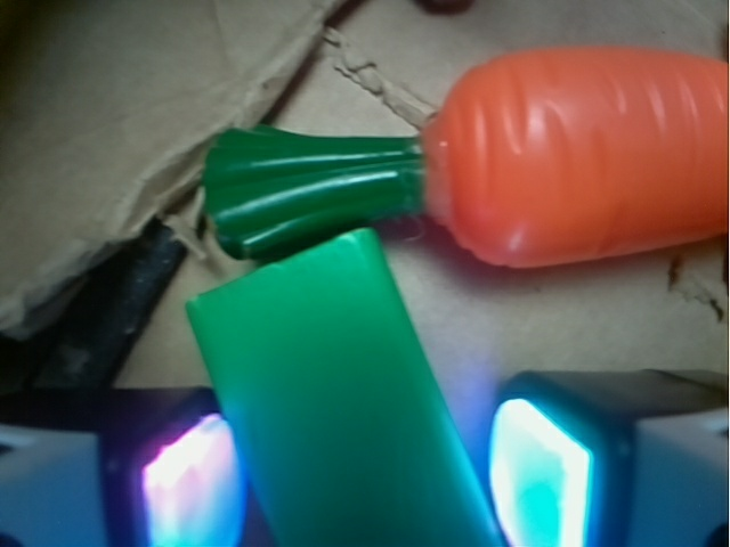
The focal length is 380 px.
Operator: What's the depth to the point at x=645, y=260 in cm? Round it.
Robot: around 7 cm
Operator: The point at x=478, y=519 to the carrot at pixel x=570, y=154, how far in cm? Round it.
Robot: around 5 cm
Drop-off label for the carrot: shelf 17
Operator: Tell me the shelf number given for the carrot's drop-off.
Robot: The carrot should go to shelf 17.
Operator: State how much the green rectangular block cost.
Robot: I can't tell from the photo how much the green block cost.
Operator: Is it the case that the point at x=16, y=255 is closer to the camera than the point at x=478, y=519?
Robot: no
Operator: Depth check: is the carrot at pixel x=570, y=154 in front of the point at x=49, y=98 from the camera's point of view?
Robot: yes
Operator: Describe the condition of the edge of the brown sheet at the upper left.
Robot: The edge is torn and ragged.
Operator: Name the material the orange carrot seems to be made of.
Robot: Shiny plastic
